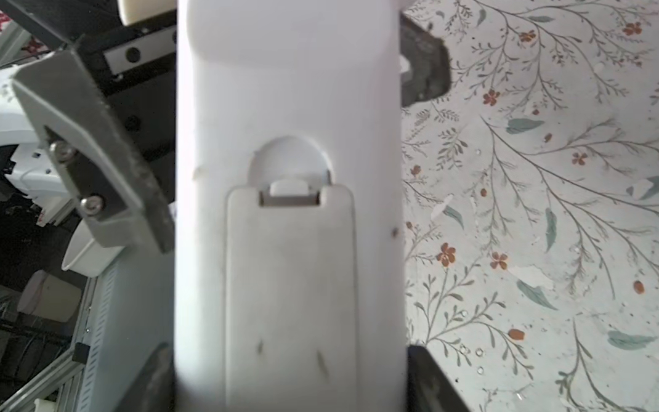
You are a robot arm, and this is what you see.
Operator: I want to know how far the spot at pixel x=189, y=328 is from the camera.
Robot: 0.085 m.
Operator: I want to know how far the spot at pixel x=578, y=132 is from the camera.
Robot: 0.371 m.
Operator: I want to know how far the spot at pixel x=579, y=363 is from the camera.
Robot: 0.313 m.
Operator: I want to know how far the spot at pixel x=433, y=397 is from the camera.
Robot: 0.085 m.
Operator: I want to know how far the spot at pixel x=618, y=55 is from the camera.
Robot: 0.374 m.
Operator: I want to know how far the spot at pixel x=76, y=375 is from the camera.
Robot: 0.732 m.
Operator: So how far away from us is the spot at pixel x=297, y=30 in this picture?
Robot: 0.081 m.
